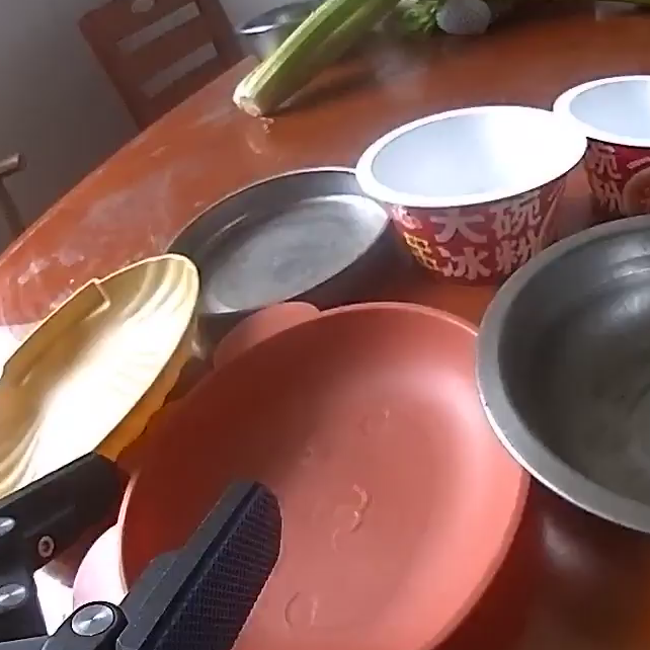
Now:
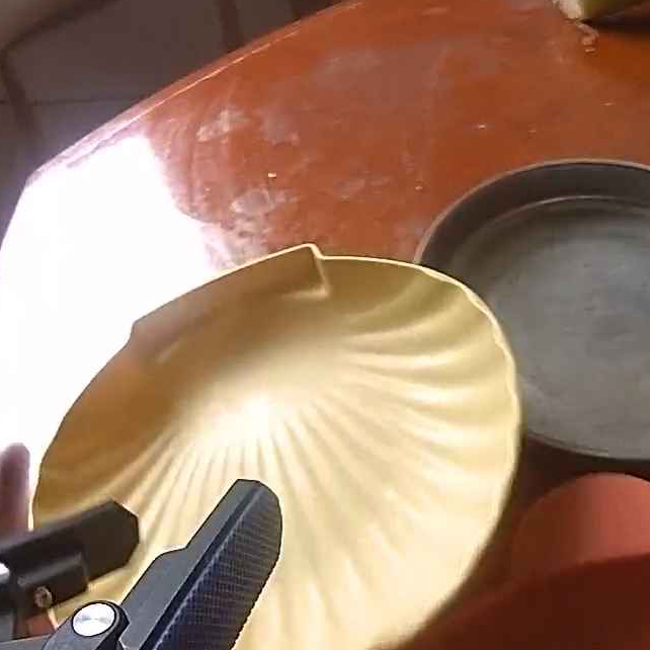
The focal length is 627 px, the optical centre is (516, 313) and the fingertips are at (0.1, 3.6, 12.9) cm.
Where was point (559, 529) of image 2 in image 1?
[236, 340]
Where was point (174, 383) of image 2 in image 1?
[35, 395]
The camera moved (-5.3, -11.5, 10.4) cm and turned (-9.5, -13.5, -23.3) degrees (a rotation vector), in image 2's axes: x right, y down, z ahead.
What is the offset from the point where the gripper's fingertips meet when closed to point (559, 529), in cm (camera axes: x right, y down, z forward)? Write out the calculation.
Match in image 1: (236, 340)
Lens distortion: noticeable, but triangulation still works here
Corrected for the turn = (236, 340) rotated by (9.5, 13.5, 23.3) degrees = (424, 161)
Shift in y = 161 - 529 = -368 px
Pixels from centre = 161 - 313 = -152 px
Depth = (focal length × move down - pixels from centre × move ahead) / shift = (627 × (-11.5) - (-152) × 10.4) / (-368) = (-7210.5 - (-1580.8)) / (-368) = -5629.7 / (-368) = 15.3 cm
Right of the camera ≈ 1.1 cm
Down from the camera ≈ 5.5 cm
Offset = (right, down, depth) - fingertips = (1.1, 5.5, 15.3) - (0.1, 3.6, 12.9) = (1.0, 1.9, 2.4) cm
Is that point where the fingertips would close? no
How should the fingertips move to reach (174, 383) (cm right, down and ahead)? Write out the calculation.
Match in image 1: (35, 395)
Lens distortion: too large to triangulate
Depth by eye ≈ 18.9 cm
Right of the camera ≈ -11.6 cm
Down from the camera ≈ 2.3 cm
Offset = (right, down, depth) - fingertips = (-11.6, 2.3, 18.9) - (0.1, 3.6, 12.9) = (-11.7, -1.3, 6.0) cm
Is that point where the fingertips would close? no
